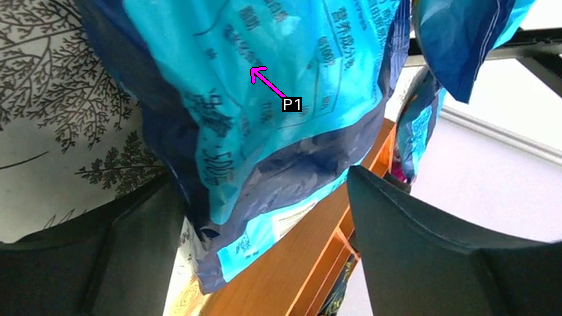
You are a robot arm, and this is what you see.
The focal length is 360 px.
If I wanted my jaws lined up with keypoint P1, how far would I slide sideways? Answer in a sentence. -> The arm's lateral step to align the jaws with keypoint P1 is 0.3 cm to the left.
